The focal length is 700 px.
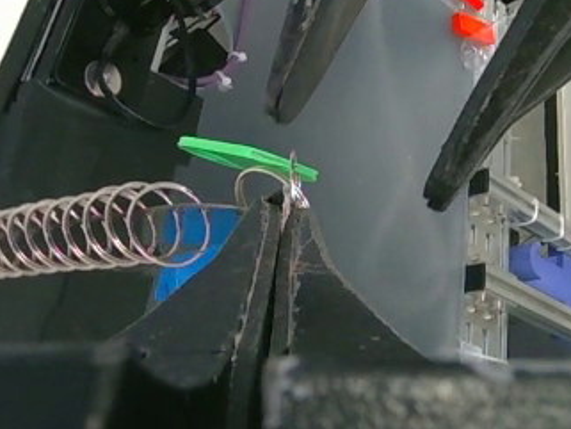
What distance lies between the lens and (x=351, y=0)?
0.147 metres

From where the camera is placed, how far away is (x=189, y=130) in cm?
57.6

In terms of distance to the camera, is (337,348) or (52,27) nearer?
(337,348)

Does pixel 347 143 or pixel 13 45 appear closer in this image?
pixel 13 45

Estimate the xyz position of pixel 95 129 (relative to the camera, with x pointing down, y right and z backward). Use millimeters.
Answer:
(-64, -141, -521)

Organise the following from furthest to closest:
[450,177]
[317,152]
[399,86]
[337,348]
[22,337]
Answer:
[399,86], [317,152], [22,337], [450,177], [337,348]

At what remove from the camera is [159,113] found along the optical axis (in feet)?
1.827

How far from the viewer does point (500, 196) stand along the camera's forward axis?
82.7cm

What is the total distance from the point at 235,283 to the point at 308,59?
0.058 m

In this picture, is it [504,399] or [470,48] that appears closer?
[504,399]

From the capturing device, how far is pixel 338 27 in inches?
5.75

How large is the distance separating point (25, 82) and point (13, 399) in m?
0.500

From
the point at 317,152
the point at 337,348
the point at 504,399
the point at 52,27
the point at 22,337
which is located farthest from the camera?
the point at 317,152

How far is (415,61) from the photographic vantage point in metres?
0.809

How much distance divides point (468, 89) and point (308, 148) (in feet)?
1.012

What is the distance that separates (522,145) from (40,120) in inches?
90.35

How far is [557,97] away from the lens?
2.636 metres

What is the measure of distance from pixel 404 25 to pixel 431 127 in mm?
125

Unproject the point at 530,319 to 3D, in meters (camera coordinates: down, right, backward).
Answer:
(0.123, 0.292, -0.839)

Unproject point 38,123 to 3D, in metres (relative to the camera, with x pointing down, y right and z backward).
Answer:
(-0.064, -0.174, -0.493)

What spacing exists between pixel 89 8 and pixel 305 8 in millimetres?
437

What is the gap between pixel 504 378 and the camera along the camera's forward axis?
34 mm

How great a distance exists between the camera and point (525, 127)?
2.579 m
